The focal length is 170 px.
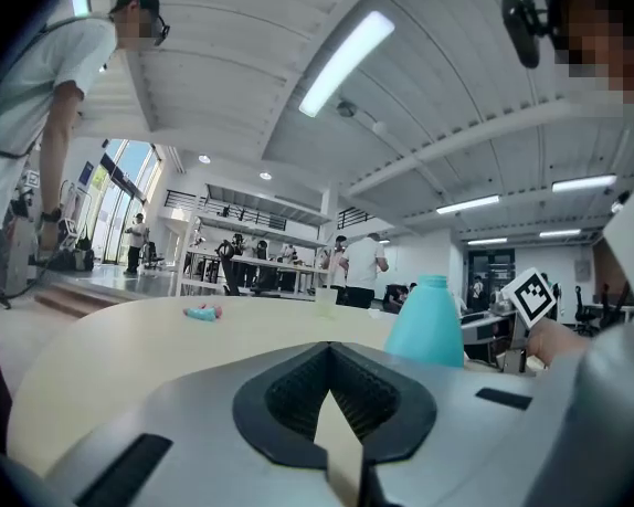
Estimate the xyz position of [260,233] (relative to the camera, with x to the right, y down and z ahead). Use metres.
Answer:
(-0.833, -0.296, 2.393)

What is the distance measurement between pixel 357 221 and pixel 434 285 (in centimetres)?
573.9

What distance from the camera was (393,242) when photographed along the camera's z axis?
524.3 centimetres

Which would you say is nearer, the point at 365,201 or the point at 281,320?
the point at 281,320

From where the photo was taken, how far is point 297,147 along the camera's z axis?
97.79 inches

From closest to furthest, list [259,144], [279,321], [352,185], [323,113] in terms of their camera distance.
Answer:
[279,321]
[323,113]
[259,144]
[352,185]

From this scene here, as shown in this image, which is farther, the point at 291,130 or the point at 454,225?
the point at 454,225

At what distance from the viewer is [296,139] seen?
2312mm

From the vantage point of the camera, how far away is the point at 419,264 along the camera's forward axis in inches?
179.05

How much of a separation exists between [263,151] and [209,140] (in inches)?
36.23

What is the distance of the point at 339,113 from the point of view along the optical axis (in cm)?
142.1

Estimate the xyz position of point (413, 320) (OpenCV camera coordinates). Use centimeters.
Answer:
(7.6, 5.3, 11.3)

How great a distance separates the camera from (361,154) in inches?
95.03

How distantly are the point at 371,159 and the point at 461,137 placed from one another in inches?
54.23

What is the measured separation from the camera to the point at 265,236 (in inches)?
102.71

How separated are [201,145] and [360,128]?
241.0cm

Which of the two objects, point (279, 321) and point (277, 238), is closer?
point (279, 321)

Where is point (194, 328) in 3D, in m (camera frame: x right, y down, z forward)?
(-0.237, 0.140, 0.265)

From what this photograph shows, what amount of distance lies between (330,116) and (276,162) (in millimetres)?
1262

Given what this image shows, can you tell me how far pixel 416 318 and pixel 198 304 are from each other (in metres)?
0.569

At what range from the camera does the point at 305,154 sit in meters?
2.624

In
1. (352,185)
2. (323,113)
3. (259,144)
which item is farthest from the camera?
(352,185)

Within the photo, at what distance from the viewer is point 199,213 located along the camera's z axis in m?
1.765
